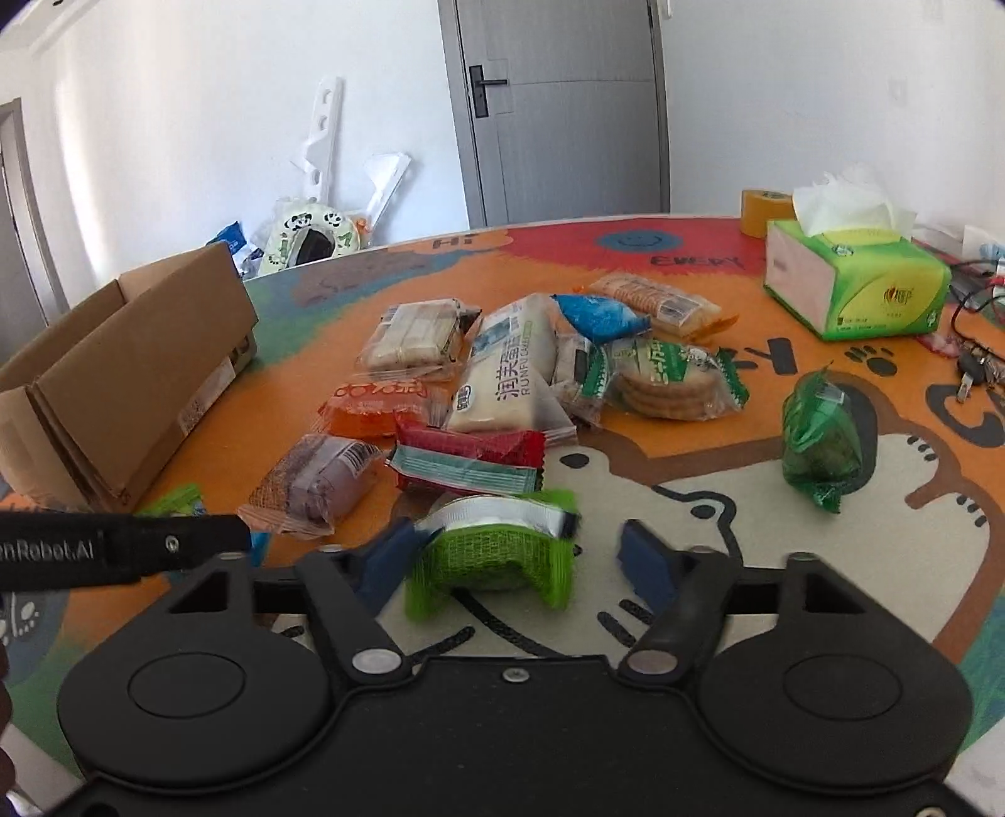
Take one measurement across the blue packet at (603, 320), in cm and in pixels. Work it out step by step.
Physical size: about 4.9 cm
Endpoints: (565, 316), (649, 326)
Size in the image = sqrt((649 - 565)^2 + (326 - 316)^2) = 85 px
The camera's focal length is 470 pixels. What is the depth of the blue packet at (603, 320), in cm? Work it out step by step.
Depth = focal length * physical size / size in the image = 470 * 4.9 / 85 = 27.1 cm
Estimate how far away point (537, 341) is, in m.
0.233
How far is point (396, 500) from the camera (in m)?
0.196
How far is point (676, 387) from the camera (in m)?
0.207
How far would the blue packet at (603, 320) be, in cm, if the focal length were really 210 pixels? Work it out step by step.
Depth = focal length * physical size / size in the image = 210 * 4.9 / 85 = 12.1 cm
